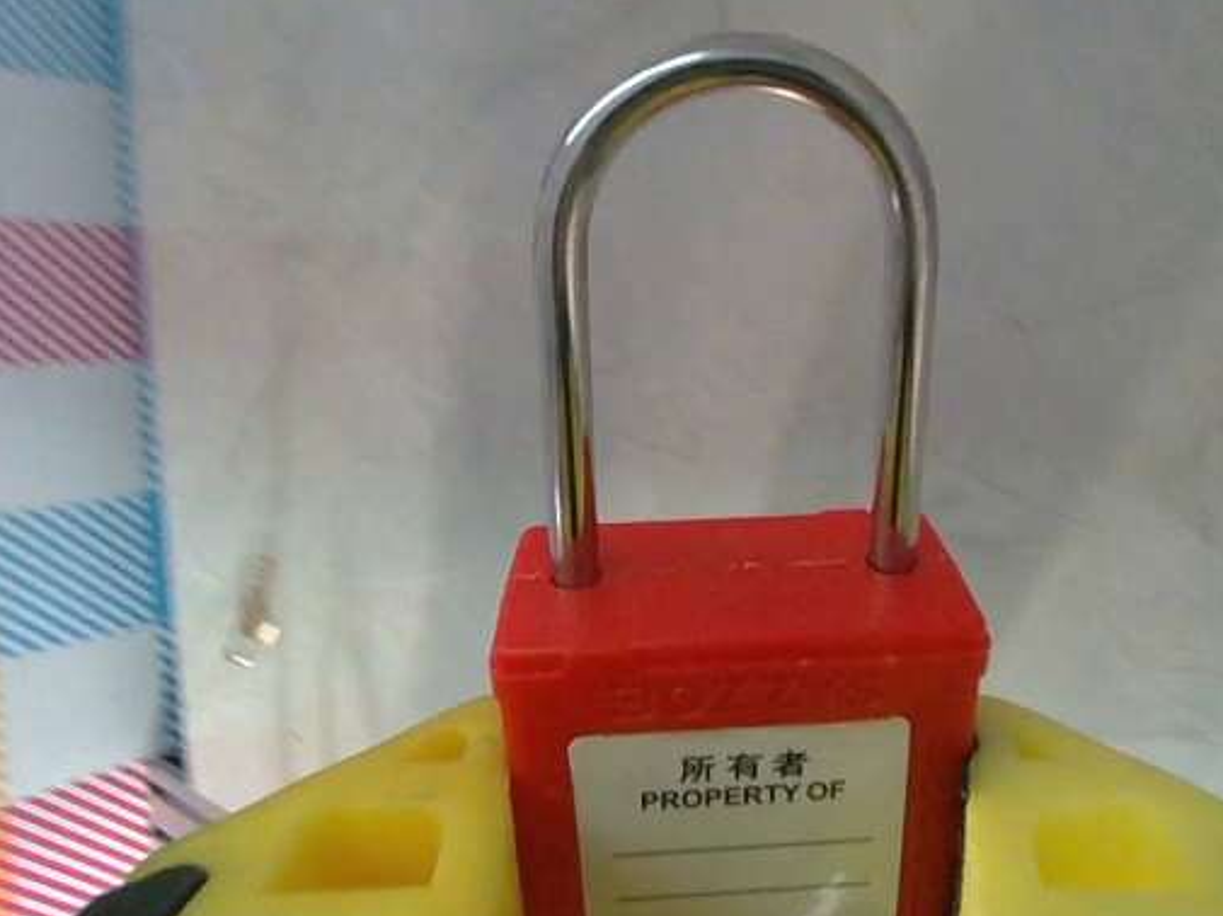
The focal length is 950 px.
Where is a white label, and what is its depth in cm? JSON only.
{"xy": [742, 846], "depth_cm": 6.5}
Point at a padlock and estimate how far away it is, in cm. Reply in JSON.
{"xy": [737, 699], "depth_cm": 7.2}
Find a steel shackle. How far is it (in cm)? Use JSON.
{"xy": [575, 173], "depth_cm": 7.0}
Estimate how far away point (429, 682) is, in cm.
40.2
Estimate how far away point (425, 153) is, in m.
0.376
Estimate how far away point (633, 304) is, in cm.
31.1
